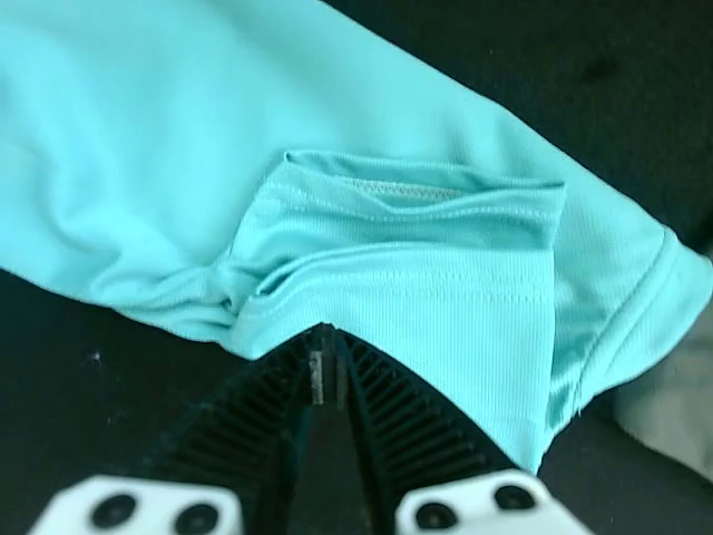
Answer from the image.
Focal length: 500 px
Measured from the camera, the turquoise shirt at (412, 269) is 7.3 in away.
Measured from the camera, the surface at (237, 233) is 7.8 in away.
Measured from the camera, the surface at (305, 174) is 7.6 in away.
Measured from the camera, the surface at (75, 271) is 8.0 in away.
Measured from the camera, the surface at (635, 429) is 8.2 in away.
Measured from the camera, the surface at (665, 180) is 7.8 in away.
